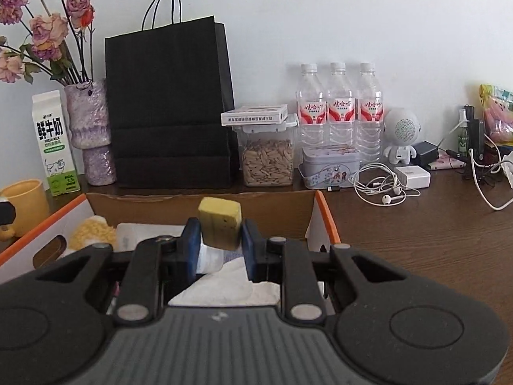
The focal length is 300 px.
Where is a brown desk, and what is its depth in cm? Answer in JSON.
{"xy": [419, 247], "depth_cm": 30.1}
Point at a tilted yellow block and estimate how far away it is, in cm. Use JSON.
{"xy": [220, 223], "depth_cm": 13.5}
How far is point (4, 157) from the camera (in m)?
0.848
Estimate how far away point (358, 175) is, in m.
0.507
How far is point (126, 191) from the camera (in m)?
0.606
